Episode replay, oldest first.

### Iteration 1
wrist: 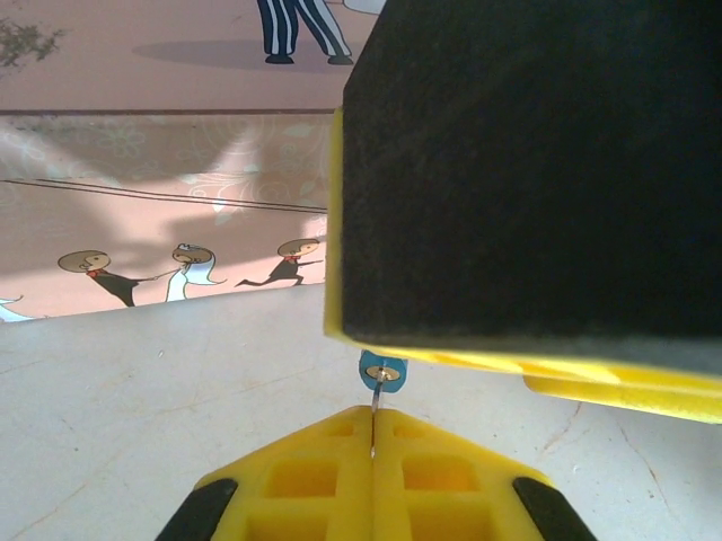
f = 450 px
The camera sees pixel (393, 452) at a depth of 72 mm.
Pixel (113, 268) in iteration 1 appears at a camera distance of 116 mm.

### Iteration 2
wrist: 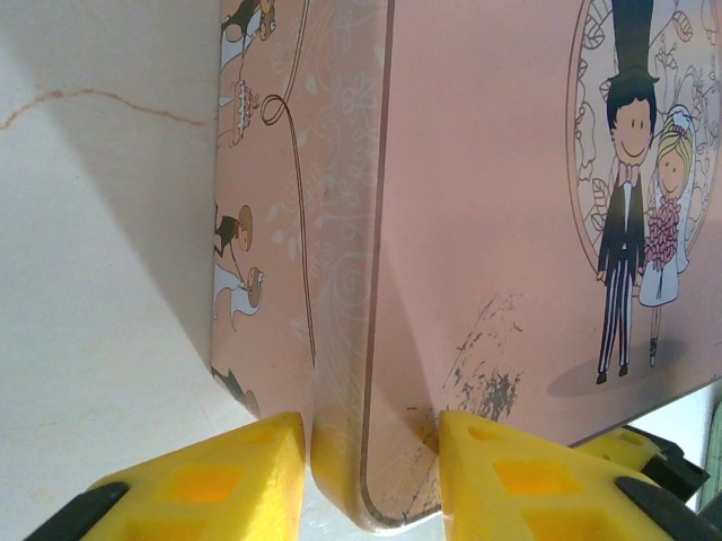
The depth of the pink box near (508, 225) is 97 mm.
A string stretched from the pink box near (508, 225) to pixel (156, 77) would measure 110 mm.
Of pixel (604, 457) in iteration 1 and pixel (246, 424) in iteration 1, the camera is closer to pixel (246, 424) in iteration 1.
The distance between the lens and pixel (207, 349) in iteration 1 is 148 mm.
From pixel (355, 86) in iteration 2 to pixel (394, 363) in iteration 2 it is 50 mm.
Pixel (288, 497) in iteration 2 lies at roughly 78 mm from the camera.
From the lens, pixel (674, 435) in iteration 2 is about 430 mm away.
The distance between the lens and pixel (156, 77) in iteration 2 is 131 mm.
